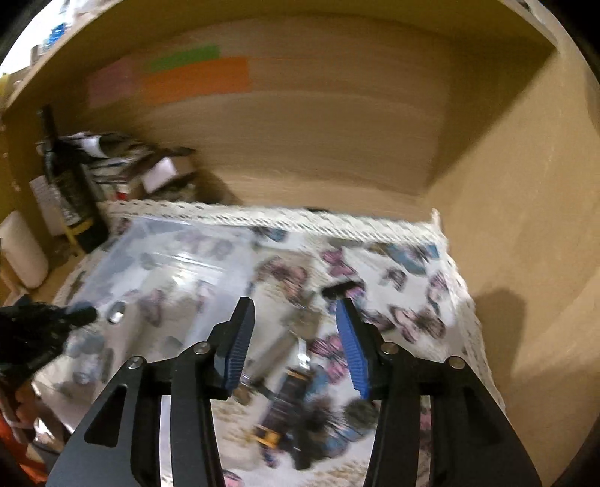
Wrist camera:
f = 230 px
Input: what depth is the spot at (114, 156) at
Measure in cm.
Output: 29.8 cm
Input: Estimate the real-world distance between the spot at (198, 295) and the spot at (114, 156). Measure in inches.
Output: 12.1 in
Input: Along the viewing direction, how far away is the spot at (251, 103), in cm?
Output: 31.2 cm
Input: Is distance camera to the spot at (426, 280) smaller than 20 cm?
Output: No
